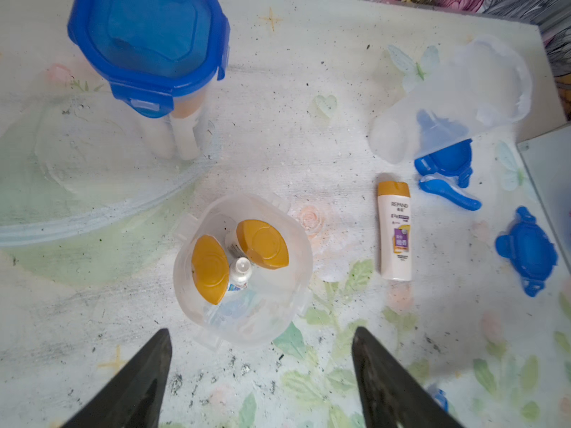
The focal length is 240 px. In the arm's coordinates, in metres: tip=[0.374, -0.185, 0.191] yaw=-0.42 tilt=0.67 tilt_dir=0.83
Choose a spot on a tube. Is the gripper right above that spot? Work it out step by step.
Tube: pixel (240, 271)
Where the gripper would land: (226, 282)
Error right in the picture ≈ 0.001 m
Error up in the picture ≈ 0.019 m
Picture right, in the arm's axes = (cos(yaw), sin(yaw)) = (cos(-0.42), sin(-0.42)) = (0.913, -0.408)
Picture up, in the arm's axes = (-sin(yaw), cos(yaw)) = (0.408, 0.913)
Move = error right · picture right + error up · picture up = 0.001 · (0.913, -0.408) + 0.019 · (0.408, 0.913) = (0.009, 0.017) m
Target = tip + move = (0.374, -0.185) + (0.009, 0.017) = (0.383, -0.168) m
Length of the move = √(0.009² + 0.017²) = 0.019 m
Lined up (within 0.02 m)? 0.019 < 0.02, so yes
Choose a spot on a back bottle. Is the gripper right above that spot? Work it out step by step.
Back bottle: pixel (395, 231)
Where the gripper would land: (226, 282)
Error right in the picture ≈ 0.206 m
Error up in the picture ≈ 0.053 m
Picture right, in the arm's axes = (cos(yaw), sin(yaw)) = (cos(-0.42), sin(-0.42)) = (0.913, -0.408)
Picture up, in the arm's axes = (-sin(yaw), cos(yaw)) = (0.408, 0.913)
Move = error right · picture right + error up · picture up = 0.206 · (0.913, -0.408) + 0.053 · (0.408, 0.913) = (0.210, -0.036) m
Target = tip + move = (0.374, -0.185) + (0.210, -0.036) = (0.584, -0.221) m
Length of the move = √(0.210² + (-0.036)²) = 0.213 m
Lined up (within 0.02 m)? 0.213 ≥ 0.02, so no
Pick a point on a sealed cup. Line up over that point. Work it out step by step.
Sealed cup: pixel (152, 55)
Where the gripper would land: (226, 282)
Error right in the picture ≈ -0.057 m
Error up in the picture ≈ 0.137 m
Picture right, in the arm's axes = (cos(yaw), sin(yaw)) = (cos(-0.42), sin(-0.42)) = (0.913, -0.408)
Picture up, in the arm's axes = (-sin(yaw), cos(yaw)) = (0.408, 0.913)
Move = error right · picture right + error up · picture up = -0.057 · (0.913, -0.408) + 0.137 · (0.408, 0.913) = (0.004, 0.148) m
Target = tip + move = (0.374, -0.185) + (0.004, 0.148) = (0.378, -0.037) m
Length of the move = √(0.004² + 0.148²) = 0.148 m
Lined up to begin with (within 0.02 m)? 0.148 ≥ 0.02, so no
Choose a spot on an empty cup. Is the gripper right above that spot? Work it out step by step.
Empty cup: pixel (449, 100)
Where the gripper would land: (226, 282)
Error right in the picture ≈ 0.199 m
Error up in the picture ≈ 0.165 m
Picture right, in the arm's axes = (cos(yaw), sin(yaw)) = (cos(-0.42), sin(-0.42)) = (0.913, -0.408)
Picture up, in the arm's axes = (-sin(yaw), cos(yaw)) = (0.408, 0.913)
Move = error right · picture right + error up · picture up = 0.199 · (0.913, -0.408) + 0.165 · (0.408, 0.913) = (0.249, 0.069) m
Target = tip + move = (0.374, -0.185) + (0.249, 0.069) = (0.623, -0.116) m
Length of the move = √(0.249² + 0.069²) = 0.258 m
Lined up (within 0.02 m)? 0.258 ≥ 0.02, so no
